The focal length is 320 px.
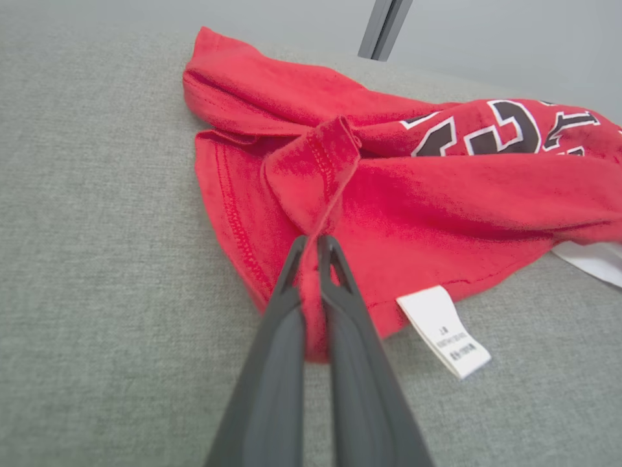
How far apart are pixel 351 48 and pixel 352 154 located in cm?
53.9

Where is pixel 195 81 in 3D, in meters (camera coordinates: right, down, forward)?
(-0.064, -0.084, 0.176)

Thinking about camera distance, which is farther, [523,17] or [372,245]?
[523,17]

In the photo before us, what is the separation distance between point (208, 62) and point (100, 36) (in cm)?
13.1

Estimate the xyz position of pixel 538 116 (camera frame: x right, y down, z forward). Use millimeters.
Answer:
(139, -72, 184)

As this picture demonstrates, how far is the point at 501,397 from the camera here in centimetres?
13.4

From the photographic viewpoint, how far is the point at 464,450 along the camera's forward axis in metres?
0.121

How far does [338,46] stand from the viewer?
1.880 feet

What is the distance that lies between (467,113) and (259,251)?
5.47 inches

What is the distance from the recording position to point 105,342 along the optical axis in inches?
4.59

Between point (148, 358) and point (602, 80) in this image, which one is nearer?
point (148, 358)

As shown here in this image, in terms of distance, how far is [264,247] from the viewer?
0.139 meters

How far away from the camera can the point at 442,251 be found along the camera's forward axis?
16.3 centimetres

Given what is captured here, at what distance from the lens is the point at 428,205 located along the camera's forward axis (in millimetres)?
159

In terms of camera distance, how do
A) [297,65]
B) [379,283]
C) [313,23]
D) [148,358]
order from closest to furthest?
[148,358]
[379,283]
[297,65]
[313,23]

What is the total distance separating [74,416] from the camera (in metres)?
0.104

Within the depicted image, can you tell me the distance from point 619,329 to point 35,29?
0.437 metres

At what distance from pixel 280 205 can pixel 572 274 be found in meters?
0.175

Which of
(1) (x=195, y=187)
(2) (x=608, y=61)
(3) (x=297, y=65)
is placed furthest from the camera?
(2) (x=608, y=61)

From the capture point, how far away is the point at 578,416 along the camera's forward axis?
0.448 feet

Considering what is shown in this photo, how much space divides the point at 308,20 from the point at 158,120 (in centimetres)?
47.2

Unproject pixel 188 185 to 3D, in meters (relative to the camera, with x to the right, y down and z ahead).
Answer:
(-0.062, -0.024, 0.162)

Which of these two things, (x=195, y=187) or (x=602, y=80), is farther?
(x=602, y=80)
